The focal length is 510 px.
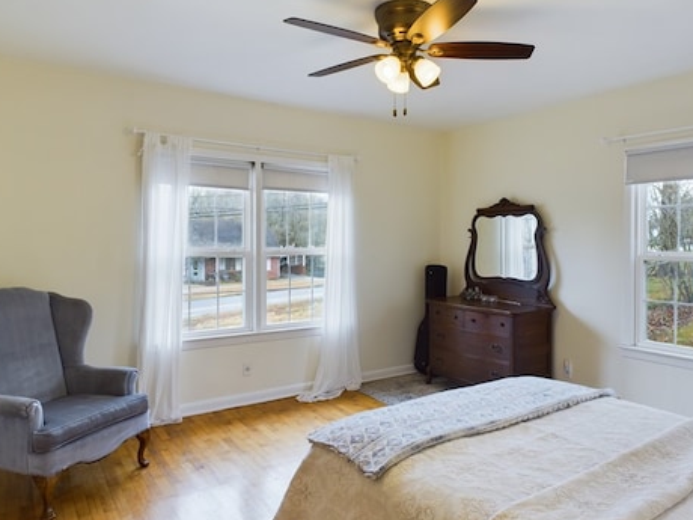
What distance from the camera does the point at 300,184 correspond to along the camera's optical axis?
449cm

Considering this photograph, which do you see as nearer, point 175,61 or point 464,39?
point 464,39

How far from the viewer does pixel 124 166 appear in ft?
12.5

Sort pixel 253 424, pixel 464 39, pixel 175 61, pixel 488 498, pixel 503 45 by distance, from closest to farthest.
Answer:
pixel 488 498, pixel 503 45, pixel 464 39, pixel 175 61, pixel 253 424

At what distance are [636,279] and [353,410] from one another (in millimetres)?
2424

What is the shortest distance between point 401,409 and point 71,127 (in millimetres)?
2969

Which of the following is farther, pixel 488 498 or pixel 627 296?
pixel 627 296

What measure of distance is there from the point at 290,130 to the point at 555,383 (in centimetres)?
297

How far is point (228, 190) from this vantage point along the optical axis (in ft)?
14.0

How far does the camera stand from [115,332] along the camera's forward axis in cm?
383

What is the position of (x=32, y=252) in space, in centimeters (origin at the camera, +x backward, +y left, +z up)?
(-353, 206, 6)

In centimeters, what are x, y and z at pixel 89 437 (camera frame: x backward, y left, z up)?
(-287, 134, -93)

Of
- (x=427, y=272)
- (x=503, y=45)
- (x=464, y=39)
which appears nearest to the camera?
(x=503, y=45)

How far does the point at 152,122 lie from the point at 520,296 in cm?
335

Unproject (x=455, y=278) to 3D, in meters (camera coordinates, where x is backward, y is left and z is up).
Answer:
(-5.25, -1.15, -0.18)

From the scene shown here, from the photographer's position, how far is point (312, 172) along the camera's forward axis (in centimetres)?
455

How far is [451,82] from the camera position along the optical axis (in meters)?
3.55

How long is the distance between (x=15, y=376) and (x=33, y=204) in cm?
113

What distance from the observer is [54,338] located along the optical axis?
3.36 metres

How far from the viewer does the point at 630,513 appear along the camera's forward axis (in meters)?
1.41

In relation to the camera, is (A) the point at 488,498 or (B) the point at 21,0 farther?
(B) the point at 21,0

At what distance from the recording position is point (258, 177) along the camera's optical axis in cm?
430

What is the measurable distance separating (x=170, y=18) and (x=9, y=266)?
6.48 ft
